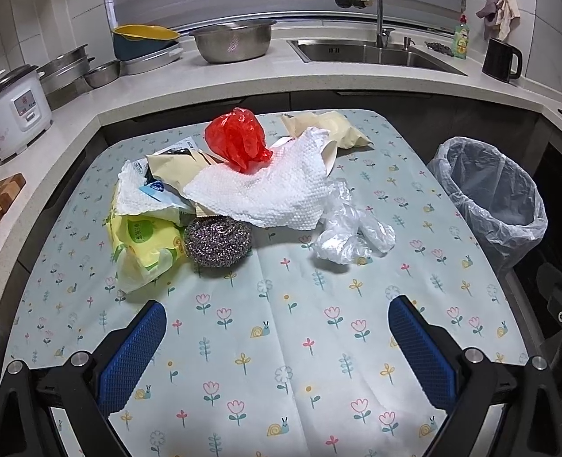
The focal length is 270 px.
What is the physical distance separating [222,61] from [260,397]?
0.806 m

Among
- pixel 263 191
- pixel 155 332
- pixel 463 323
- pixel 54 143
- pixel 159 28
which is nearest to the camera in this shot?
pixel 155 332

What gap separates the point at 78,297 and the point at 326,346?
0.313 metres

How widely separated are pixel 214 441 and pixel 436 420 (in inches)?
7.76

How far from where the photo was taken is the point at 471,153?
0.460 meters

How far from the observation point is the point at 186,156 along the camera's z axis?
12.37 inches

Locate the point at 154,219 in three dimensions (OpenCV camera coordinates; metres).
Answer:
(-0.158, -0.011, 0.314)

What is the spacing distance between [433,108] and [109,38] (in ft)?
4.211

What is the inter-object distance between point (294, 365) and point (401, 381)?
0.333ft

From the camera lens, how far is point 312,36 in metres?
0.922

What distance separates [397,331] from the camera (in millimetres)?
105

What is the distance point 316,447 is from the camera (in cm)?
17.2

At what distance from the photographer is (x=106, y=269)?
308mm

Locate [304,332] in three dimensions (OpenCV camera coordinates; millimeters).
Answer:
(22, 99, 247)

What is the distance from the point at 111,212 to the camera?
267mm

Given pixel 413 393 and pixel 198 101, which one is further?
pixel 198 101

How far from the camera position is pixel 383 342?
23.1cm

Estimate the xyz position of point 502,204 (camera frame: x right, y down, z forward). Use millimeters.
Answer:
(500, -49, 461)

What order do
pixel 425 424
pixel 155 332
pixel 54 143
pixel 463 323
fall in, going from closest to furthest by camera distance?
pixel 155 332 < pixel 425 424 < pixel 463 323 < pixel 54 143

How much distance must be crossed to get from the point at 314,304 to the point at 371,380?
0.097 metres

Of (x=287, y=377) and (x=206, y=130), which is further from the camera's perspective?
(x=206, y=130)

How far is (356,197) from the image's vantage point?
364 millimetres
